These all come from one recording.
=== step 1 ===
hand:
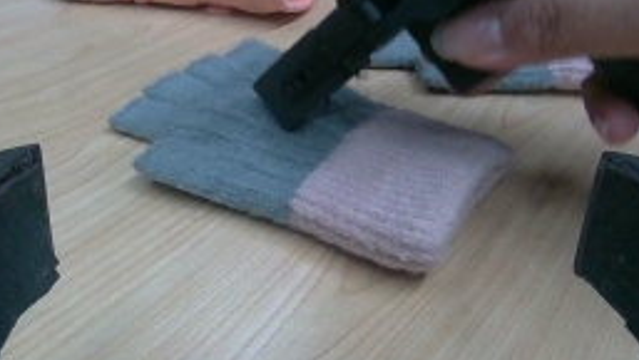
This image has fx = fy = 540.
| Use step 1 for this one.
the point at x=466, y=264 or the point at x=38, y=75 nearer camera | The point at x=466, y=264 |
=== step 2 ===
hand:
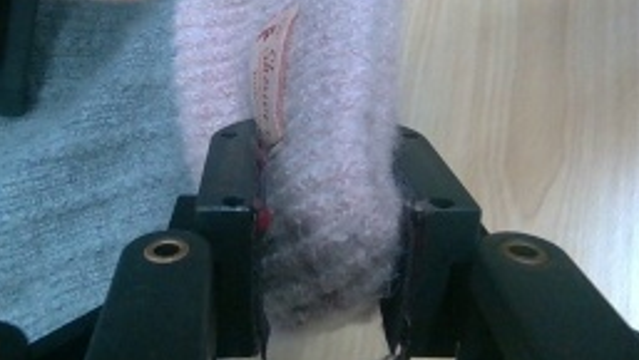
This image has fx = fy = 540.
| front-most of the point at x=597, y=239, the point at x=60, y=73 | The point at x=60, y=73 |
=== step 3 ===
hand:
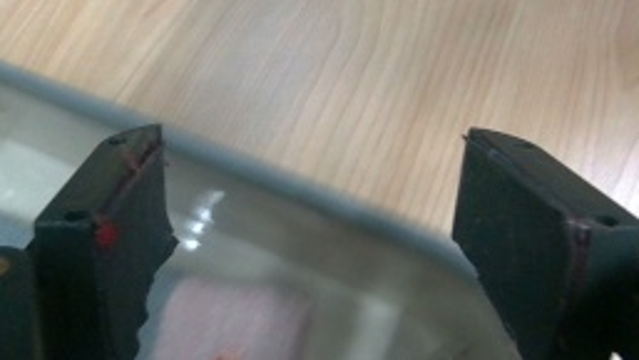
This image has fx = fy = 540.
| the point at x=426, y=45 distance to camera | 26 cm |
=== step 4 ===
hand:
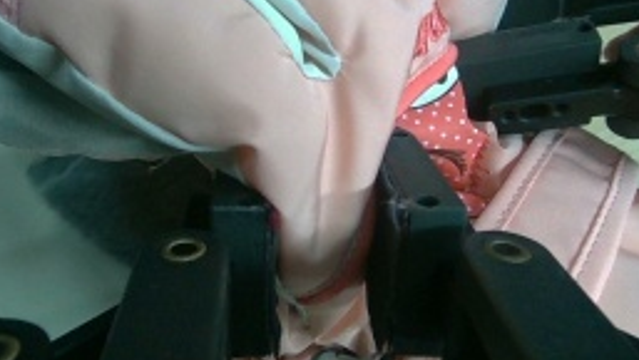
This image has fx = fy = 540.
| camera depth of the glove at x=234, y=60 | 7 cm |
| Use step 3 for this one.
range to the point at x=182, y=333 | 18 cm |
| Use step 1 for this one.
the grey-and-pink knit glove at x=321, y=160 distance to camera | 20 cm |
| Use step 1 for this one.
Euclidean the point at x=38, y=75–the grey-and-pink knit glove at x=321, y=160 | 18 cm |
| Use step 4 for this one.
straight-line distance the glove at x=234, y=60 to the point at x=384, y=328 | 5 cm |
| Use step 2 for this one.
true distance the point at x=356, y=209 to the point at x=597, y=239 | 17 cm |
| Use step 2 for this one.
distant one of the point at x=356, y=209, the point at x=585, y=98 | The point at x=585, y=98 |
